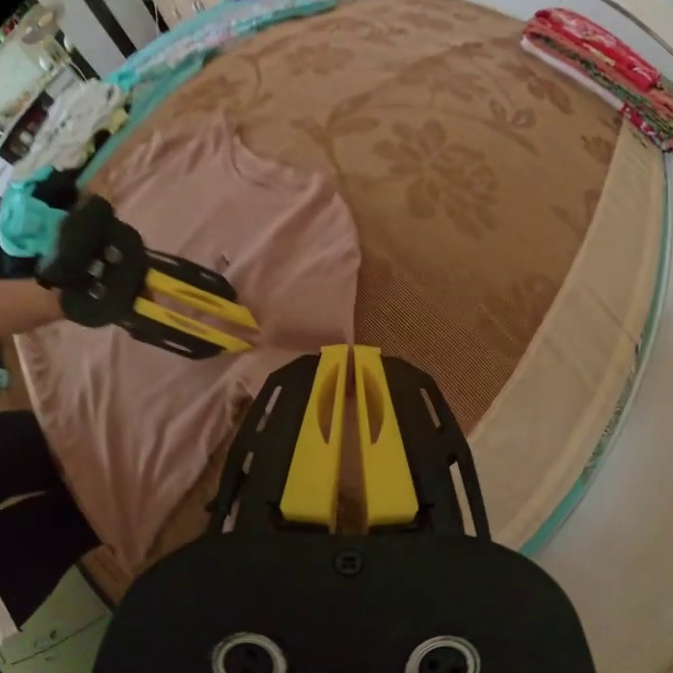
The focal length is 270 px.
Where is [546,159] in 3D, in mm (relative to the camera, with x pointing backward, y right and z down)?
(-337, 367, -321)

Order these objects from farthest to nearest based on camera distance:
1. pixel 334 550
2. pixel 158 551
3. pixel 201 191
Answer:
pixel 201 191 > pixel 158 551 > pixel 334 550

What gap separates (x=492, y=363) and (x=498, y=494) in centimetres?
15.7

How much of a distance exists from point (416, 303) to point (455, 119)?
377 millimetres

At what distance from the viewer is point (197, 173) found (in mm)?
410

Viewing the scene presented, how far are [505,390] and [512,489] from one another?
0.399 feet

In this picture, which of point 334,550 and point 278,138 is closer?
point 334,550

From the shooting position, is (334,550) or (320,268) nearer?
(334,550)

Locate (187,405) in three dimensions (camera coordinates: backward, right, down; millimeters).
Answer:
(-325, -199, 89)

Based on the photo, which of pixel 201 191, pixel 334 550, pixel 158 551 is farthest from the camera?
pixel 201 191

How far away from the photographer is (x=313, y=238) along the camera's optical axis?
13.84 inches

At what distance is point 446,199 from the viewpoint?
34.2 centimetres

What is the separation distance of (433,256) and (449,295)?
0.055 metres

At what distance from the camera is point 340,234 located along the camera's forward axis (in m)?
0.348

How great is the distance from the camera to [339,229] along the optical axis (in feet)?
1.148

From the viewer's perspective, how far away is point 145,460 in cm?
31.8

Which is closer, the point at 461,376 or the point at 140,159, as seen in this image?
the point at 461,376

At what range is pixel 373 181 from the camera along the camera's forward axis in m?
0.363

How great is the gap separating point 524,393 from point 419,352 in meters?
0.141

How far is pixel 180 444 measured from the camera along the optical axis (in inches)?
12.39

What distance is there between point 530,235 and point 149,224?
2.035 ft

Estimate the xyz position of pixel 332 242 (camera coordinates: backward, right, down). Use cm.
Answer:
(-34.7, -0.6, -12.3)

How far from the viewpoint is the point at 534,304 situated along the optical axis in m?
0.294
